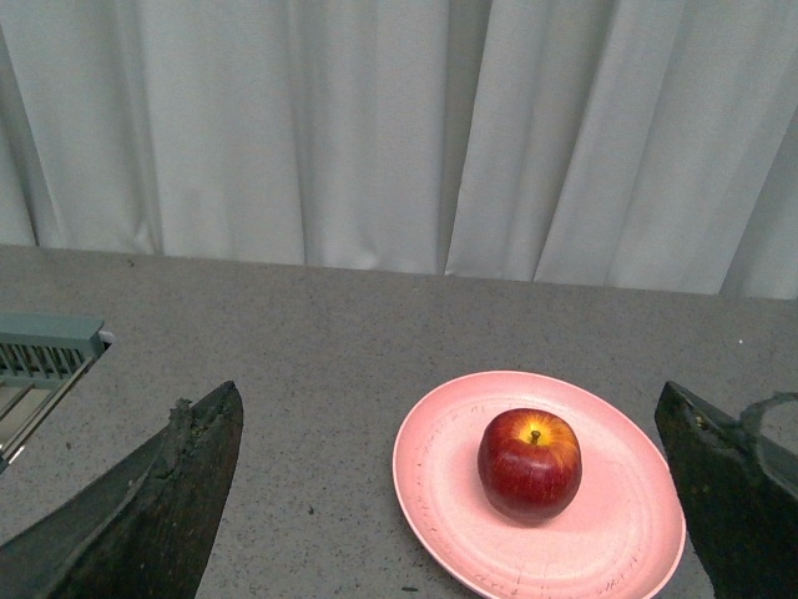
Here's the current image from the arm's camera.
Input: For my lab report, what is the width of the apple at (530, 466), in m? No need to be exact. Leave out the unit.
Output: 0.07
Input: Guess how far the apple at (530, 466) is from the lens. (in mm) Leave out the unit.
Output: 350
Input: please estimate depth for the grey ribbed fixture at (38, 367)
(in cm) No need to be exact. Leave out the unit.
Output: 58
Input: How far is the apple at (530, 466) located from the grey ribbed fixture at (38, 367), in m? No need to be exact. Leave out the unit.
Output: 0.57
